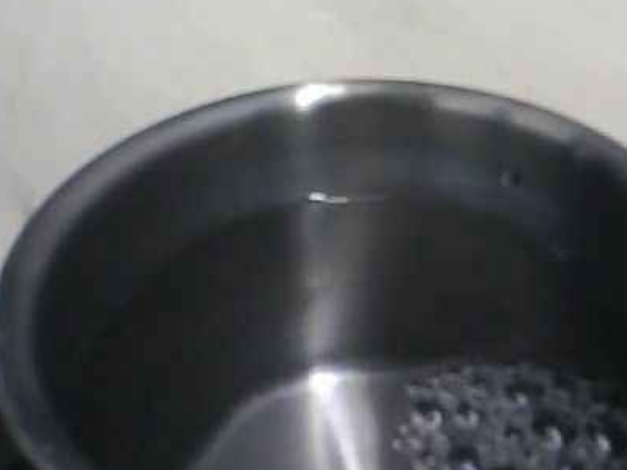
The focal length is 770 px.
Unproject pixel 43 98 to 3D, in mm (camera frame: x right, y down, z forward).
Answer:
(-107, -54, 308)

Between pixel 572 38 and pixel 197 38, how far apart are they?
0.558 ft

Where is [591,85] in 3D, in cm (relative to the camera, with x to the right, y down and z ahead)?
(11.2, -6.0, 30.7)

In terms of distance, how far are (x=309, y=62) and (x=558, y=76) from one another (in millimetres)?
104

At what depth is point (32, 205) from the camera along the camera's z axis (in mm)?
252

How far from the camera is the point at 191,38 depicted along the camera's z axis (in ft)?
1.15

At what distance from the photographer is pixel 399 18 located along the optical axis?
36.6 cm

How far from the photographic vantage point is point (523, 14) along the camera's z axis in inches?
14.39

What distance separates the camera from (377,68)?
0.32 m

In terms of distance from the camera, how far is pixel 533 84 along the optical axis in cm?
31.0

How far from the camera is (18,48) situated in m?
0.34

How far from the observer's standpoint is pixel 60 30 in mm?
360

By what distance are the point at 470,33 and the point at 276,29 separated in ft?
0.29

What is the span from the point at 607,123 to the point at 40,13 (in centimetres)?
26.8

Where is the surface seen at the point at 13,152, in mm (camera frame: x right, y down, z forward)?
(-106, -29, 277)

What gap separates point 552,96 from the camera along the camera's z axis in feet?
0.99

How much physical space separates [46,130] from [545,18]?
0.23 metres

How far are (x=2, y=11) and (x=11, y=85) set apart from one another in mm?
83
